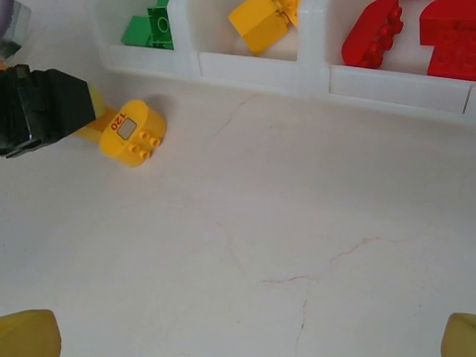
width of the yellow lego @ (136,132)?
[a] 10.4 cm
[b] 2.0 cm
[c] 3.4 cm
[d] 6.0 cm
d
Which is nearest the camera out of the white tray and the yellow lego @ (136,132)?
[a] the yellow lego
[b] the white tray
b
